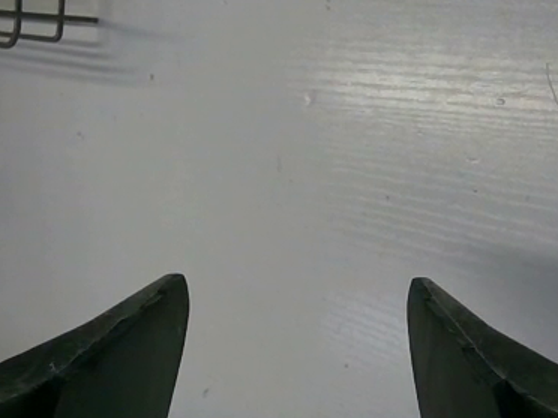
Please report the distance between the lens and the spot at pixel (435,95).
Depth: 232 millimeters.
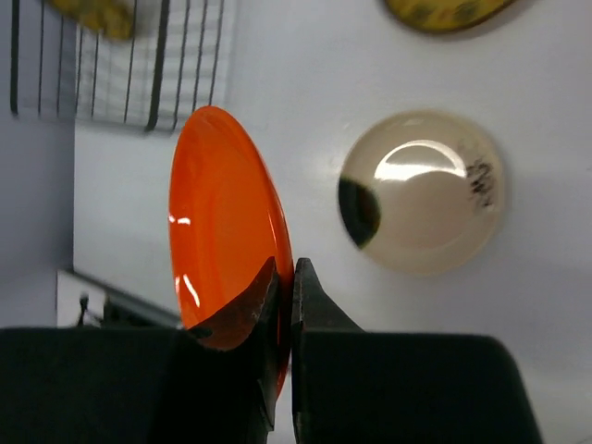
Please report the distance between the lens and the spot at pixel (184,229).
Depth: 224 millimeters.
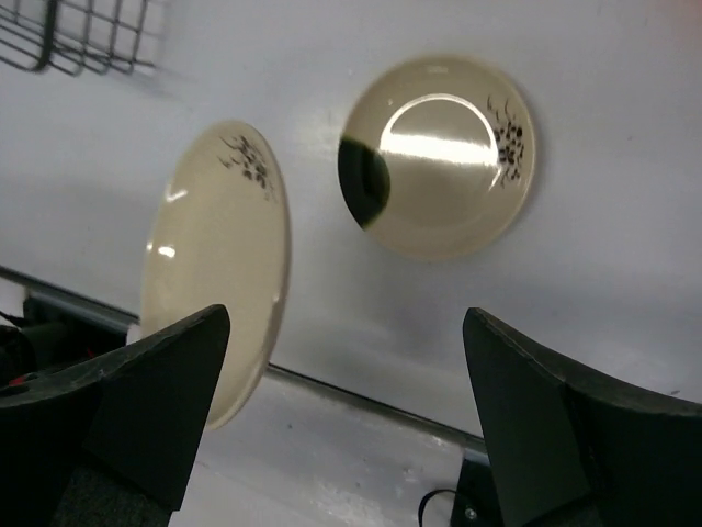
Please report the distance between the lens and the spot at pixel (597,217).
Depth: 297 millimeters.
